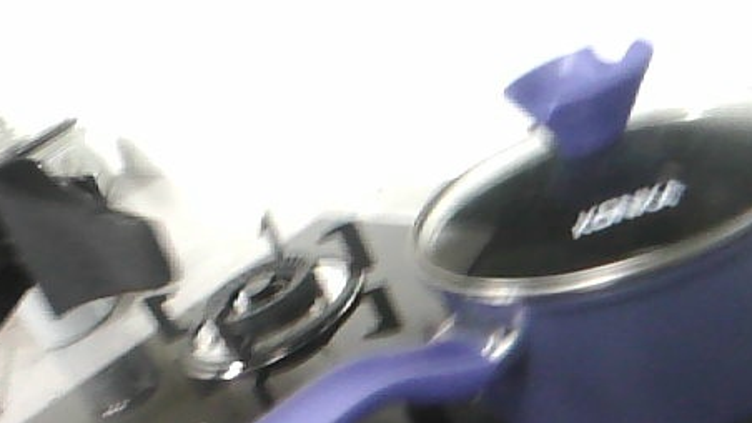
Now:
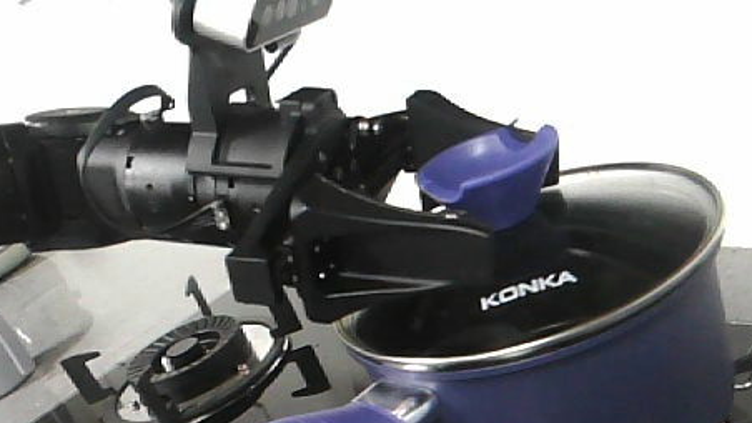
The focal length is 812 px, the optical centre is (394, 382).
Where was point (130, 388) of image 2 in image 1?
[204, 330]
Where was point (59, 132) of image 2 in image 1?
moved
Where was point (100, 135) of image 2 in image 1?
moved
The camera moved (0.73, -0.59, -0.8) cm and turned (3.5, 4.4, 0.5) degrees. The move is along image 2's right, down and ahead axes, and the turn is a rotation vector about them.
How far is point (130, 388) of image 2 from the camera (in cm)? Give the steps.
Same point in image 1: (204, 330)
Lens distortion: small
With the camera's turn undone = (204, 330) rotated by (-3.5, -4.4, -0.5) degrees = (137, 381)
Parallax in x = 137 − 130 = 7 px, too small to triangulate
Depth by eye ≈ 73.4 cm
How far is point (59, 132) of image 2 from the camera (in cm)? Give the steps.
Same point in image 1: it moved, so can't triangulate
Depth by eye ≈ 36.6 cm
